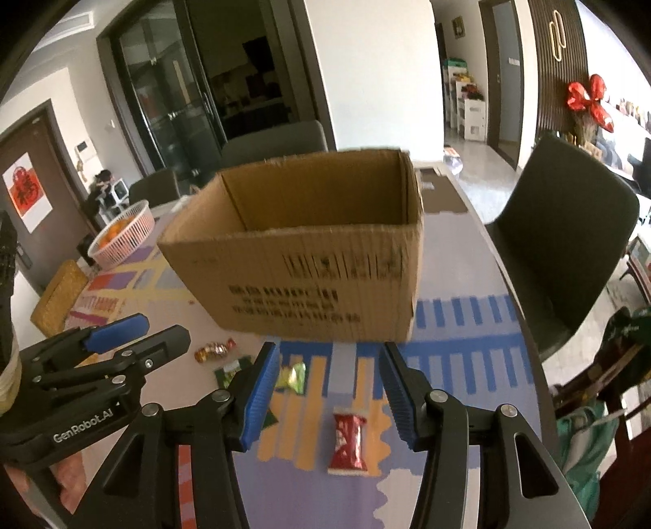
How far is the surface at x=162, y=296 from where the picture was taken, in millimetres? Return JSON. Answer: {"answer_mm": 378}
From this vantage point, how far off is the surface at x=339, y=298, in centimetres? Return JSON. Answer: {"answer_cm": 19.9}
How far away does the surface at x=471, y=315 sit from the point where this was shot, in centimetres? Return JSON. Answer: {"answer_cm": 25.1}
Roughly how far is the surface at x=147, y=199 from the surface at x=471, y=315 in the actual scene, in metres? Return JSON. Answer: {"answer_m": 1.105}
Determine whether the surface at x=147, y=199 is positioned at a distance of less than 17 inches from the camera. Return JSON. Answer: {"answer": false}
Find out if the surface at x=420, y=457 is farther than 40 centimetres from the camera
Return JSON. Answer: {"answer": false}
